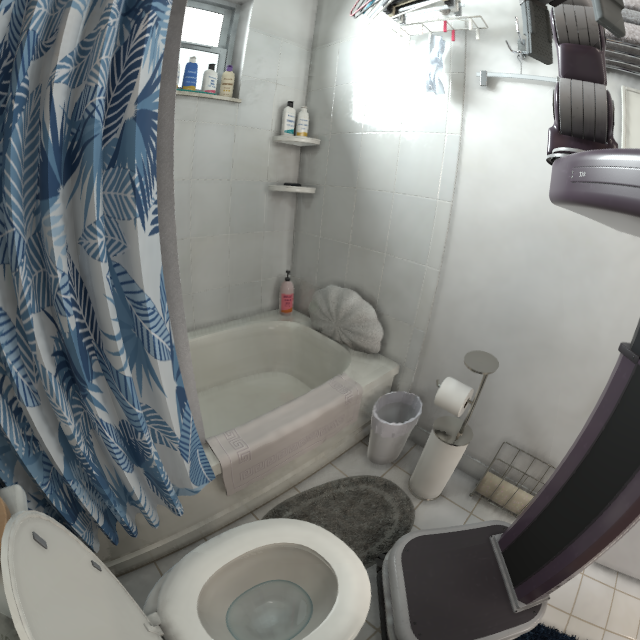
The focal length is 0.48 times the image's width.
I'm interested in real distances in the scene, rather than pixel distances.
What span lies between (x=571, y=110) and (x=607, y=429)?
56.3 centimetres

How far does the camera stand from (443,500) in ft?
3.44

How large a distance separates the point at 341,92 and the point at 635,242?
135.5 cm

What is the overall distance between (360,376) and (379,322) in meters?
0.27

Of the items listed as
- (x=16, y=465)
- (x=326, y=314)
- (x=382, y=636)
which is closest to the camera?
(x=16, y=465)

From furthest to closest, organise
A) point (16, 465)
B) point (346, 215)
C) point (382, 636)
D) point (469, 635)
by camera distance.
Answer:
point (346, 215) > point (382, 636) > point (469, 635) > point (16, 465)

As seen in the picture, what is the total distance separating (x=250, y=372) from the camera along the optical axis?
1632 mm

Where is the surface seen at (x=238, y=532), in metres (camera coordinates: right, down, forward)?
(-0.178, 0.464, 0.551)

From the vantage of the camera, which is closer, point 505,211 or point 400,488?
point 505,211

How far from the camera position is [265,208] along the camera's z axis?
1484mm

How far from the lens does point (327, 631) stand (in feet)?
1.18

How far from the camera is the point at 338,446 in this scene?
123.2cm

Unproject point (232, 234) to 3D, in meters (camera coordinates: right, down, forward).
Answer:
(-0.420, -0.411, 1.412)

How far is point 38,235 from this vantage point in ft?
1.04

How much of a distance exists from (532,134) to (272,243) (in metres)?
1.31

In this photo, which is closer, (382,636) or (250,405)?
(382,636)

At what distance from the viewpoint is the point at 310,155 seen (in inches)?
56.67

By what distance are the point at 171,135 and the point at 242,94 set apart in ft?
3.33

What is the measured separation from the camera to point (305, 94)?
134.6 centimetres

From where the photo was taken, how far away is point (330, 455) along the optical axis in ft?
3.98

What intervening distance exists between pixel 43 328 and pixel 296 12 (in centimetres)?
182.0

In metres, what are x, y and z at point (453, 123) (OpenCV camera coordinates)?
(0.486, -0.716, 0.900)

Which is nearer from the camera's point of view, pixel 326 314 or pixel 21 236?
pixel 21 236
